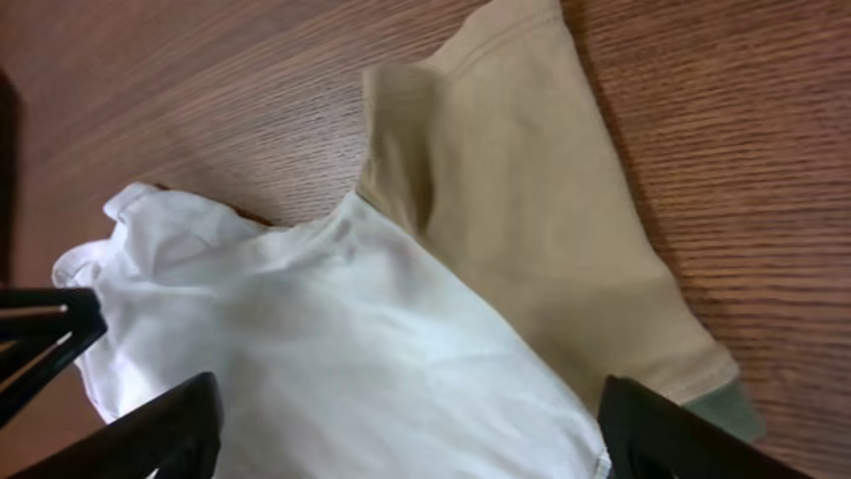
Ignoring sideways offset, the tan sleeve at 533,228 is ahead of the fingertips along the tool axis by 55 millimeters.
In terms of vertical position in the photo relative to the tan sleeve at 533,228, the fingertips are further down.
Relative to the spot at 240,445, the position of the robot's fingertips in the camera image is higher.
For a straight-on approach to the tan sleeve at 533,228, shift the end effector 36 millimeters right and 17 millimeters up.
